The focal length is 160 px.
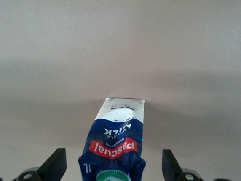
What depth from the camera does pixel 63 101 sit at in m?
0.335

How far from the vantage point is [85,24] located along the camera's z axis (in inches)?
11.52

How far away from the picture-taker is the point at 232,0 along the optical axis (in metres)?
0.258

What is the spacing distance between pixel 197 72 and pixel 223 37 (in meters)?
0.071

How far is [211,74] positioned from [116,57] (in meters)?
0.176

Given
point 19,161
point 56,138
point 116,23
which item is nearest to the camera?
point 116,23

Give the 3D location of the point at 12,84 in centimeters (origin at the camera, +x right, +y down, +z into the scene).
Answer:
(-22.0, -1.3, 33.7)

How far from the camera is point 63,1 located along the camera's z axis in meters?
0.287

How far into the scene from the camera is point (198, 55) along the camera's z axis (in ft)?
0.934

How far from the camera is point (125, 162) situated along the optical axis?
0.149 m

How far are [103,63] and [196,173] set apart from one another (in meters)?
0.307

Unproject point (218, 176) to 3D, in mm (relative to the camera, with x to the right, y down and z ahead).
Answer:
(214, 189, 343)

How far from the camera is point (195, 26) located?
27.4 centimetres

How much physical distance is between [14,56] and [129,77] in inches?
8.91

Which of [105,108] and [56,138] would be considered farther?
[56,138]

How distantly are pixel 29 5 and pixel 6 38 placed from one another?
0.075 meters

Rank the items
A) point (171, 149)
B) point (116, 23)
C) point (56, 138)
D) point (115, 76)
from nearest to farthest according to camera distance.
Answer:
point (116, 23) → point (115, 76) → point (171, 149) → point (56, 138)

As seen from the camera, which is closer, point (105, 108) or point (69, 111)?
point (105, 108)

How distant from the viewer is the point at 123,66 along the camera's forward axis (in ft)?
0.997

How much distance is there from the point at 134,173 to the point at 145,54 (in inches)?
8.13

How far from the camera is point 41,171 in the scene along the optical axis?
11.4cm

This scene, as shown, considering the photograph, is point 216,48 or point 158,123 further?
point 158,123

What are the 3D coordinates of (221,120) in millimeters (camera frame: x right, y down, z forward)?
(198, 58, 310)
